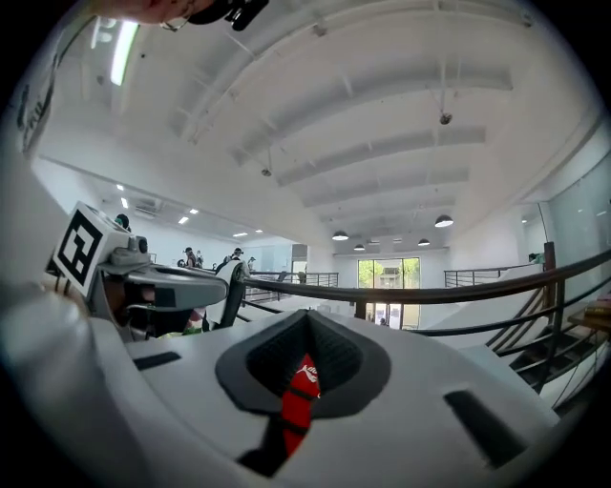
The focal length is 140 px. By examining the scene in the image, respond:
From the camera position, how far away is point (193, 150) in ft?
7.866

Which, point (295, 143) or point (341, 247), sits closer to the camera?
point (295, 143)

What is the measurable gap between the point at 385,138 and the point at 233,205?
13.235ft

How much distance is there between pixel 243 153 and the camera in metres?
3.199

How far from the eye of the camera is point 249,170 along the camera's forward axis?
373.1 cm

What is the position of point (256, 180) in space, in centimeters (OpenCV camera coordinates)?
(-147.6, -182.9, 395.9)

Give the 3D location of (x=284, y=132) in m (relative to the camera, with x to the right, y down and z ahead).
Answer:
(-0.435, -2.256, 2.516)

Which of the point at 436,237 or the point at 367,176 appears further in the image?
the point at 436,237

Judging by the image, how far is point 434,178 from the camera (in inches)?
131.62

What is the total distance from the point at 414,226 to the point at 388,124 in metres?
5.600

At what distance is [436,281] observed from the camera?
584.8 centimetres

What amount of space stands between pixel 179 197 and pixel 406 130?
4989 millimetres

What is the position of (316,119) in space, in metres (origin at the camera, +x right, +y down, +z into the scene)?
(0.184, -2.236, 2.161)

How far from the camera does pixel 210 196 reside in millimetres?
2939

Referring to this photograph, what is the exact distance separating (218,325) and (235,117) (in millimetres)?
3404

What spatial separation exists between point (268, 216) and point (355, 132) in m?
3.364

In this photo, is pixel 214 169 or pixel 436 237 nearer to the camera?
pixel 214 169

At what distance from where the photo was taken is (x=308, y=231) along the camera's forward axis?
6.311 m

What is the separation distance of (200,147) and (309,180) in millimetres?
3246

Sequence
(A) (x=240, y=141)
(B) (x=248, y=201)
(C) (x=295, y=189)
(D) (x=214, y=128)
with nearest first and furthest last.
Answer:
(D) (x=214, y=128), (A) (x=240, y=141), (B) (x=248, y=201), (C) (x=295, y=189)

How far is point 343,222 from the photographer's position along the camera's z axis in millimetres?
6979

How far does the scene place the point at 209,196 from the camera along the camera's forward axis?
292.1 cm

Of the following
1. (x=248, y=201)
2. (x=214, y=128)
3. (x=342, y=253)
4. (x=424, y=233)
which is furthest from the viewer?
(x=342, y=253)
